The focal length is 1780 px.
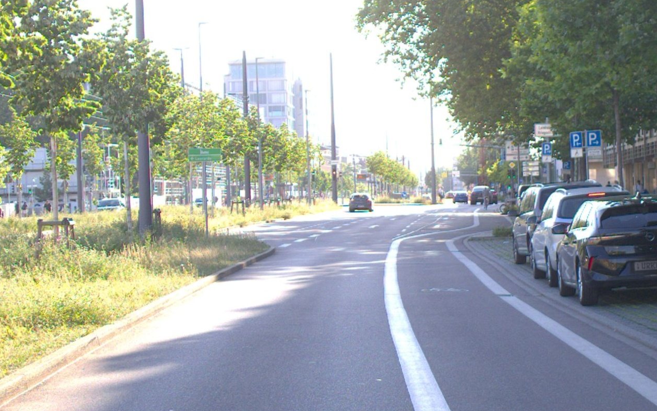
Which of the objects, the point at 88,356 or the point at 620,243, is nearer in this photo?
the point at 88,356

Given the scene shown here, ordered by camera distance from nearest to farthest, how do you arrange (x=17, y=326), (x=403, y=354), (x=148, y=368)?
(x=148, y=368) → (x=403, y=354) → (x=17, y=326)

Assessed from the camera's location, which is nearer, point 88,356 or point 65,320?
point 88,356

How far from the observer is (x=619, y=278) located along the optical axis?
2347 centimetres

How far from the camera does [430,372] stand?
1571 centimetres

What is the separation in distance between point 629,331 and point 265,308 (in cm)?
685

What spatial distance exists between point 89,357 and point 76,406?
3.22m

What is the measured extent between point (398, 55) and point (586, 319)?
57659mm

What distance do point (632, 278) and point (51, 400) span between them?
11.3 meters

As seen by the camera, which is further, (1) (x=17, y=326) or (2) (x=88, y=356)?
(1) (x=17, y=326)

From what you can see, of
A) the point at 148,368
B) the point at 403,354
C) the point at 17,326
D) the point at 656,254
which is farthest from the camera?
the point at 656,254

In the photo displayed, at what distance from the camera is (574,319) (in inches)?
887

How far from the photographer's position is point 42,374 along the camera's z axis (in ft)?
47.8

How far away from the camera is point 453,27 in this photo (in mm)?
74536

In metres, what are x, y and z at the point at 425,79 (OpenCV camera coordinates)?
(4.33, -5.58, 79.71)

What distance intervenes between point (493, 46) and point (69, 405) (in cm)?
6391

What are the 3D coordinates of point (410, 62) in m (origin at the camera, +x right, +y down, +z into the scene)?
(3.63, -6.28, 78.50)

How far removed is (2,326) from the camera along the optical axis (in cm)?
1808

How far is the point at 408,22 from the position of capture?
7592 cm

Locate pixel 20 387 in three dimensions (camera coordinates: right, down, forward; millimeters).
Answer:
(-2340, 1376, 13551)

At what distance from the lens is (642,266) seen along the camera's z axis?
911 inches

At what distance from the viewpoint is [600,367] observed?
1603cm

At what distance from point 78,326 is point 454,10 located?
56619 mm
